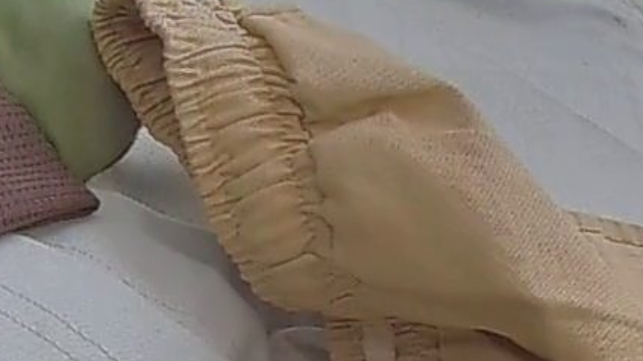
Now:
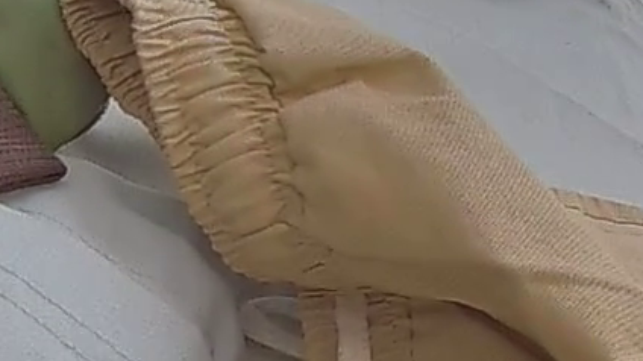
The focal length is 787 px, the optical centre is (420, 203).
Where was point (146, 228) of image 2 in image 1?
[179, 262]
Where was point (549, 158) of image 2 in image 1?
[569, 181]
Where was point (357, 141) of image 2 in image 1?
[385, 173]
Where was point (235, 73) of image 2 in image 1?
[266, 103]
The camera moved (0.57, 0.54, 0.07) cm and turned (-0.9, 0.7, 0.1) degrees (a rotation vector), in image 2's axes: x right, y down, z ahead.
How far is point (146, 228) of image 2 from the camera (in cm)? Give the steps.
Match in image 1: (179, 262)
Lens distortion: too large to triangulate
Depth ≈ 19.4 cm
